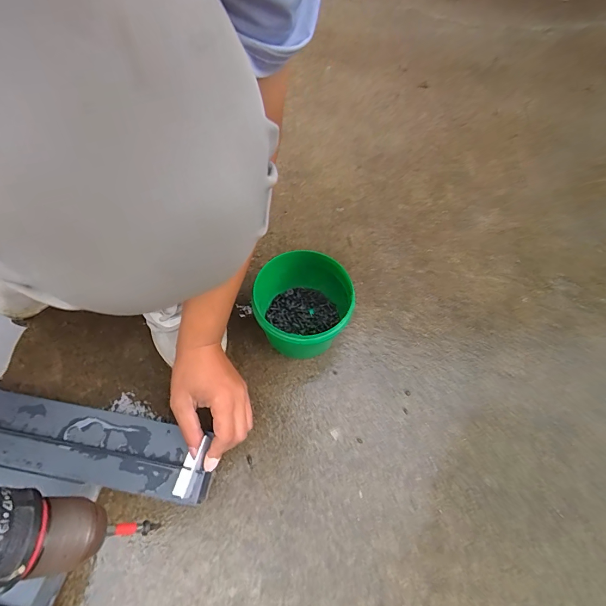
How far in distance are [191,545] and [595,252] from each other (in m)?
0.83

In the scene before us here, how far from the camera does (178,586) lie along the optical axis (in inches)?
15.25

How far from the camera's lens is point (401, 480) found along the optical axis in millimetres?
441

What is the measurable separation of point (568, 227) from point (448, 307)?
1.104 feet

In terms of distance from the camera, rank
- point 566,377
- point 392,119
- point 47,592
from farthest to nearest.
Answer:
point 392,119 > point 566,377 > point 47,592

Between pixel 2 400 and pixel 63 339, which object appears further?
pixel 63 339

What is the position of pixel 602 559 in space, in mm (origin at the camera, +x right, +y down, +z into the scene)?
(349, 299, 407)

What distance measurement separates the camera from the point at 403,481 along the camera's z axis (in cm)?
44.0

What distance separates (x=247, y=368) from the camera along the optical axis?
51.0 centimetres

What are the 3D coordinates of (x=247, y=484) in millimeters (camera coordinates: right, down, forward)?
(-69, 225, 434)

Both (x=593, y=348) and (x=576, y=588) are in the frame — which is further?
(x=593, y=348)

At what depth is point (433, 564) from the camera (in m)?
0.40

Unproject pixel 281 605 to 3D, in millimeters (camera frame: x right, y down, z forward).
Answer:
(-23, 329, 380)

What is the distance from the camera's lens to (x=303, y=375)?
505mm

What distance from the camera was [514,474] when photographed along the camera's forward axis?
1.468 feet

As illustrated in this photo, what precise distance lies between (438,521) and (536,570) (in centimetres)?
11.5

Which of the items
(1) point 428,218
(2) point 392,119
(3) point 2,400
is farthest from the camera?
(2) point 392,119

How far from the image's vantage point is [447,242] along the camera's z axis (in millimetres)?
599

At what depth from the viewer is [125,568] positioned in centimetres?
39.0

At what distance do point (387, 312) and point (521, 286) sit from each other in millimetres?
242

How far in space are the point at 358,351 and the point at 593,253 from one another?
1.710 ft

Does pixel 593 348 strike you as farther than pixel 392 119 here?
No

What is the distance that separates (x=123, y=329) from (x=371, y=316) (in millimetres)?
387
